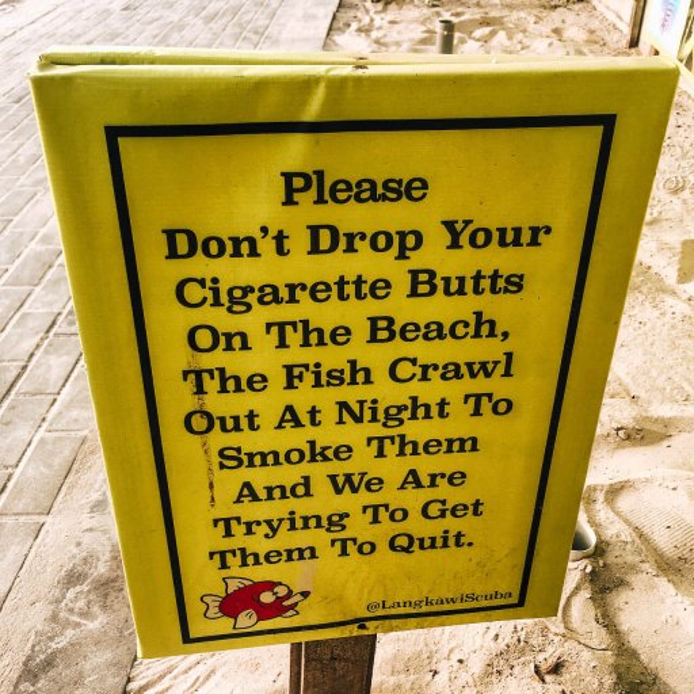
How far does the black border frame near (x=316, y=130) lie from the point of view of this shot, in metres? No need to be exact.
The depth is 0.93 m.
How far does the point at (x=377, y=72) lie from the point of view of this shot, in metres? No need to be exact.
The depth is 0.92 m.
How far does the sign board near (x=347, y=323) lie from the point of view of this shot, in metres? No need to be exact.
The depth is 1.03 m.
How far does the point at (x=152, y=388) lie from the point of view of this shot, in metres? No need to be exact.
The depth is 1.04 m.
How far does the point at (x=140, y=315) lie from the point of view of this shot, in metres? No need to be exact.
The depth is 1.00 m.
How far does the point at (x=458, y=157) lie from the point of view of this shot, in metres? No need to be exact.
The depth is 0.96 m.
